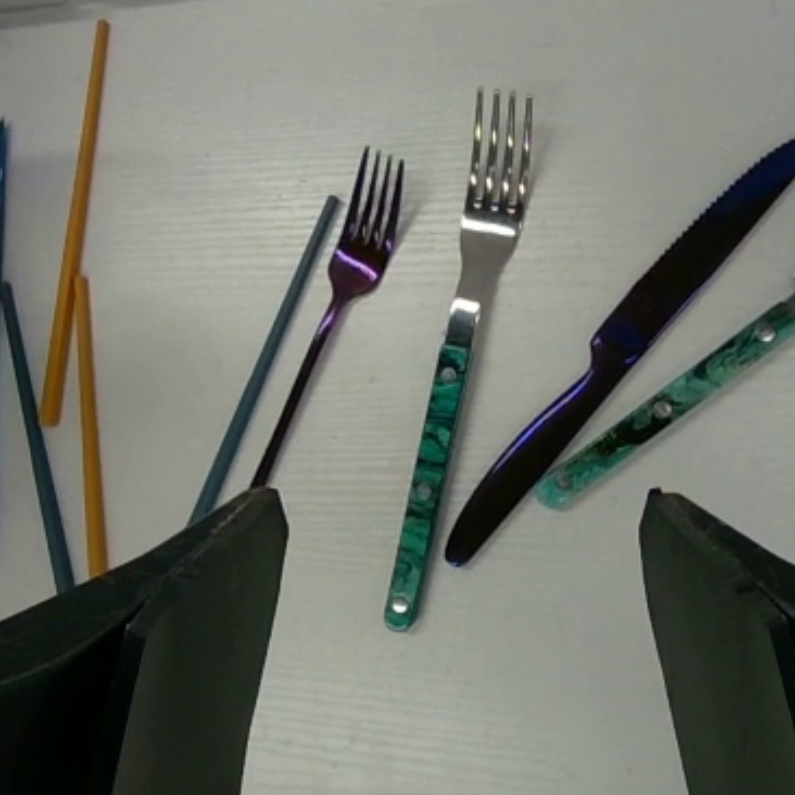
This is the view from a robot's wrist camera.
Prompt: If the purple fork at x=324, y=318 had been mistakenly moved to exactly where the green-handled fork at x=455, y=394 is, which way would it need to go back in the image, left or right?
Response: Left.

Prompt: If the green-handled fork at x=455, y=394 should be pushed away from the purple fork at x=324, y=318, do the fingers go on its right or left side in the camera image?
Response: Left.

